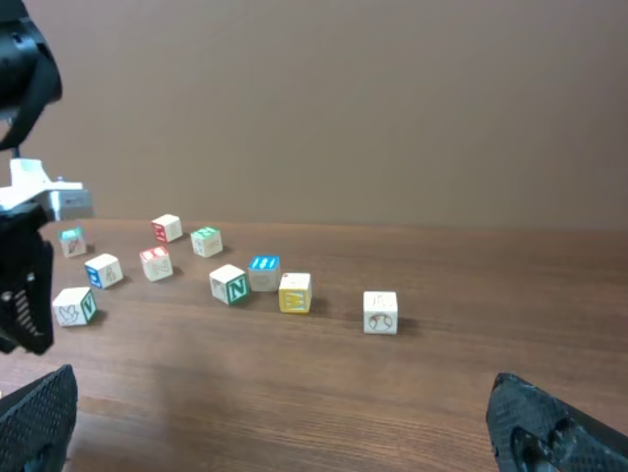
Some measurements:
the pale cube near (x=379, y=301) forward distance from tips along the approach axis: 10.5 inches
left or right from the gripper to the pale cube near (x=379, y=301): Right
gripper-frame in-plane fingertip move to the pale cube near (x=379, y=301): Right: 3.5 inches / down: 5.9 inches
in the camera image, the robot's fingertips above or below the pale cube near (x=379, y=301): Below
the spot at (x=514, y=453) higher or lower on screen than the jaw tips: Lower
